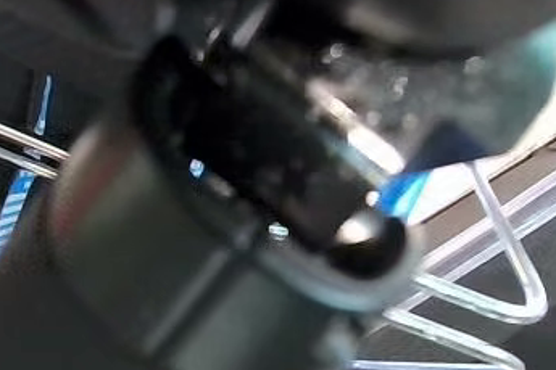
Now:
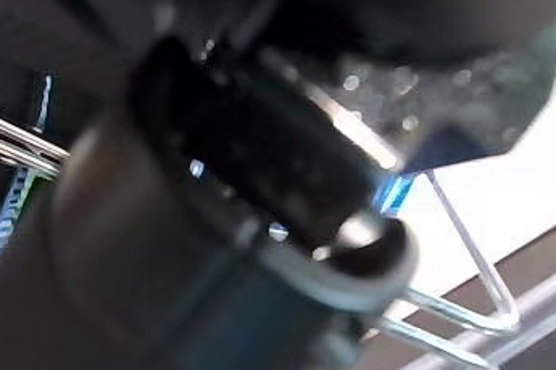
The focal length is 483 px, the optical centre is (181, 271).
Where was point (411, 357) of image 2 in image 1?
hidden
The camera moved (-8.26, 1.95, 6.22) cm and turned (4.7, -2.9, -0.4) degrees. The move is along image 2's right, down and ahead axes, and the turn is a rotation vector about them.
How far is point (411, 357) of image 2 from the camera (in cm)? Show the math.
In image 1: hidden, so can't triangulate
Depth ~ 52.6 cm
